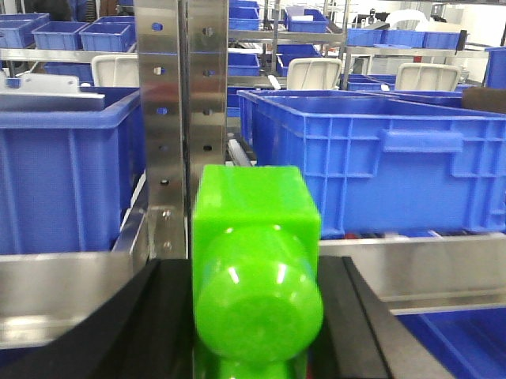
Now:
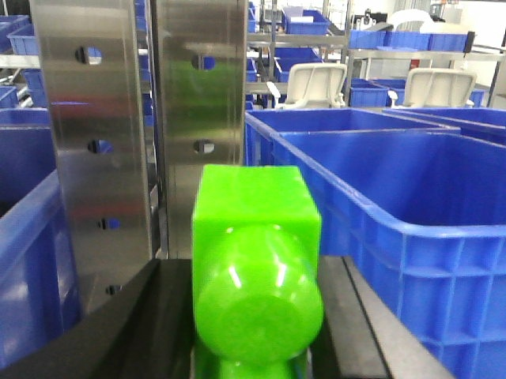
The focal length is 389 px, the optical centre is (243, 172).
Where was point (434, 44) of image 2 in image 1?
[428, 42]
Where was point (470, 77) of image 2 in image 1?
[454, 71]
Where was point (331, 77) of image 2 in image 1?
[327, 71]
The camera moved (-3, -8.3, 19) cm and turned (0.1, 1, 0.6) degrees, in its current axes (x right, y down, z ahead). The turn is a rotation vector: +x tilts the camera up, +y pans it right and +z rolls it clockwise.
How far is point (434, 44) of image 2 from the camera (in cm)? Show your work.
Same point in image 1: (428, 42)
Lens distortion: small
With the camera's turn undone = (428, 42) rotated by (-0.1, -1, -0.6) degrees = (418, 42)
Shift in x = 418 − 434 = -16 px
Pixels from centre = 418 − 243 = 175 px
Depth = (focal length × move right − pixels from centre × move ahead) ÷ shift = (389 × (-3) − 175 × 19) ÷ (-16) = (-1167 − 3325) ÷ (-16) = -4492 ÷ (-16) = 280.8 cm
